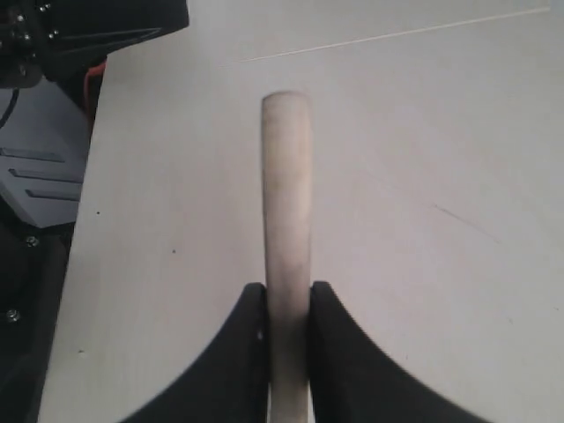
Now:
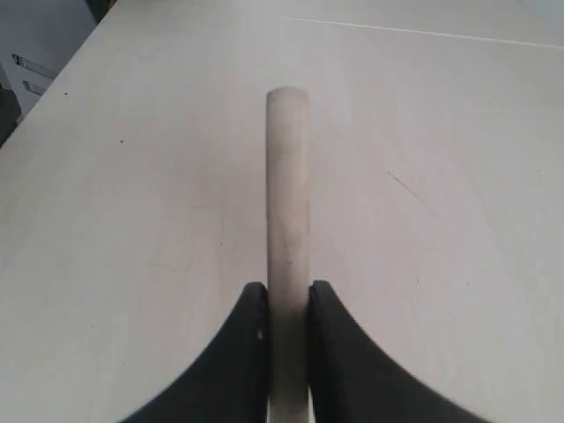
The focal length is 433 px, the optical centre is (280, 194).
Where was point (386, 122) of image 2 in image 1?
[413, 150]
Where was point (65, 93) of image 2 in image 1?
[97, 213]
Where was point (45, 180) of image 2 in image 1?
[124, 320]
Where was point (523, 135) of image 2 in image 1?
[543, 125]
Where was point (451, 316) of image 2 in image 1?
[559, 351]
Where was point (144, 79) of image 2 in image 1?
[169, 173]
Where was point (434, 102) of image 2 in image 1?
[448, 114]
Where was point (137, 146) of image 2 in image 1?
[194, 253]
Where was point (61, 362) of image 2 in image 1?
out of view
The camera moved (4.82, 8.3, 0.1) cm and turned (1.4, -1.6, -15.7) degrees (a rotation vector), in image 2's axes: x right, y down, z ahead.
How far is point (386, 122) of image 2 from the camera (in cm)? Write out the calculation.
Same point in image 1: (413, 150)
Lens distortion: small
Corrected for the turn = (413, 150) rotated by (-1.4, 1.6, 15.7) degrees = (432, 200)
Parallax in y = 200 - 122 = 78 px
Pixels from centre = 200 - 194 = 6 px
Depth = (focal length * move down - pixels from centre * move ahead) / parallax = (433 * 8.3 - 6 * 0.1) / 78 = (3593.9 - 0.6) / 78 = 3593.3 / 78 = 46.1 cm
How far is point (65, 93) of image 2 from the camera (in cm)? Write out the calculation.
Same point in image 1: (97, 213)
Lens distortion: small
Corrected for the turn = (97, 213) rotated by (-1.4, 1.6, 15.7) degrees = (111, 175)
Parallax in y = 175 - 93 = 82 px
Pixels from centre = 175 - 194 = -19 px
Depth = (focal length * move down - pixels from centre * move ahead) / parallax = (433 * 8.3 - (-19) * 0.1) / 82 = (3593.9 - (-1.9)) / 82 = 3595.8 / 82 = 43.9 cm
